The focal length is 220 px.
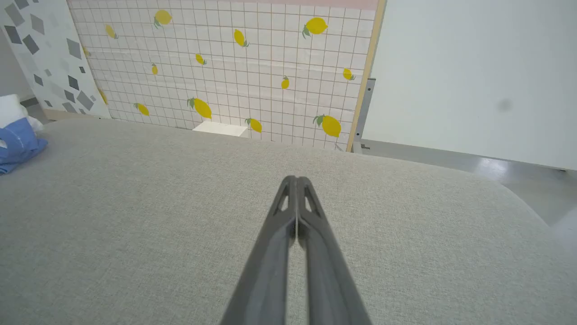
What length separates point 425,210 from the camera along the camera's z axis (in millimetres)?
321

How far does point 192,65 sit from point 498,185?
1.047 m

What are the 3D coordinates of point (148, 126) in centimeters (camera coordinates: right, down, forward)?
(-32.7, -8.5, 51.3)

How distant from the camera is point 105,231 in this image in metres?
0.258

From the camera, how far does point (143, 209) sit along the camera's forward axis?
0.288m

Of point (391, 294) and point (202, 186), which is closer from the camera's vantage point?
point (391, 294)

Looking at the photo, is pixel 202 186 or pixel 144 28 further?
pixel 144 28

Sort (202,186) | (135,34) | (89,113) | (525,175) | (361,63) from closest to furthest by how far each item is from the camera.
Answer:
(202,186), (361,63), (135,34), (525,175), (89,113)

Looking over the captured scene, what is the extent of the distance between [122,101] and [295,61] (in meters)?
0.897

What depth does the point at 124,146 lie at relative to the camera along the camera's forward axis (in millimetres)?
417

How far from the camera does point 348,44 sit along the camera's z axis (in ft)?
2.490

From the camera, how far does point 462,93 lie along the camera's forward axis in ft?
2.979

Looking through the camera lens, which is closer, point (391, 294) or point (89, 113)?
point (391, 294)

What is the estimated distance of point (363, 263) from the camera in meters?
0.242

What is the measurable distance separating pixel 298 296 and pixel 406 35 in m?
0.992

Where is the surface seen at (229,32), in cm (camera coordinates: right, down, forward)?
(-22.0, -48.3, 81.5)

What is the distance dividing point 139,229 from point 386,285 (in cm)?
28.6

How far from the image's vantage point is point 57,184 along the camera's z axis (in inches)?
12.58

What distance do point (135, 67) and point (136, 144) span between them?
2.532ft

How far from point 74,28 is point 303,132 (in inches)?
43.66

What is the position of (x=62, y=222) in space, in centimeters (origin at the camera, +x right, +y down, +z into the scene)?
(-28.3, 7.4, 26.6)

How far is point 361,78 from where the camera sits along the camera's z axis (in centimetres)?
80.7

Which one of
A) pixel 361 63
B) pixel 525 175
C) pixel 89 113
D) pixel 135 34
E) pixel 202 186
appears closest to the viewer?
pixel 202 186
